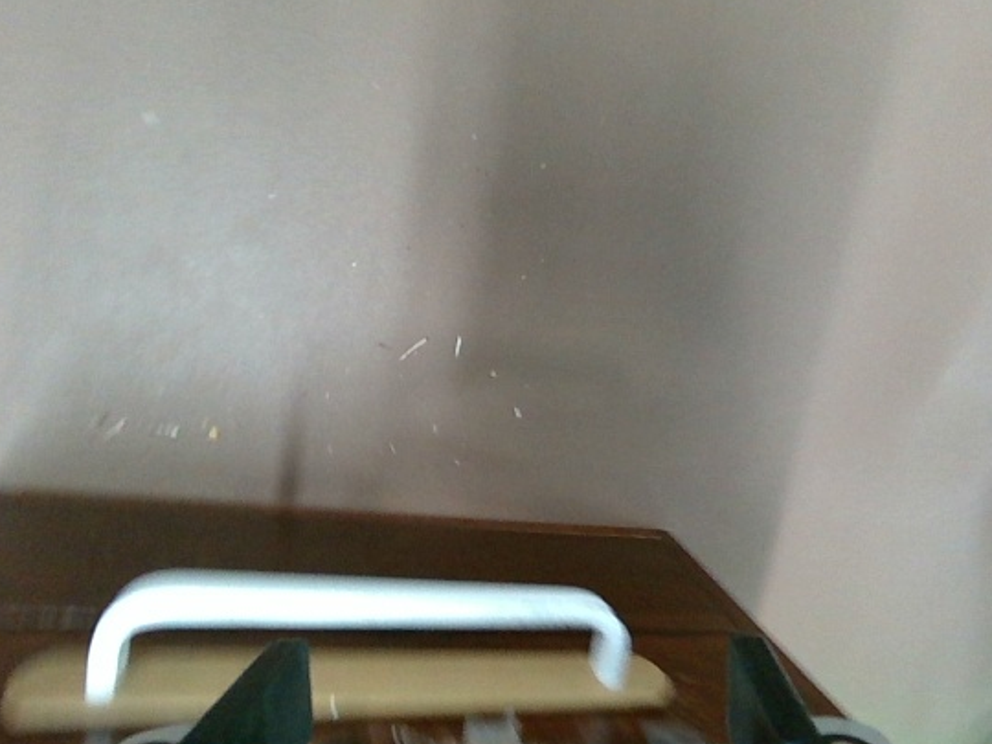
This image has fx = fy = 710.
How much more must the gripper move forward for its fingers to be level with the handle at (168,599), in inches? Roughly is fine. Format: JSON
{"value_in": 2}
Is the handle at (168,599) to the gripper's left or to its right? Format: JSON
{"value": "left"}
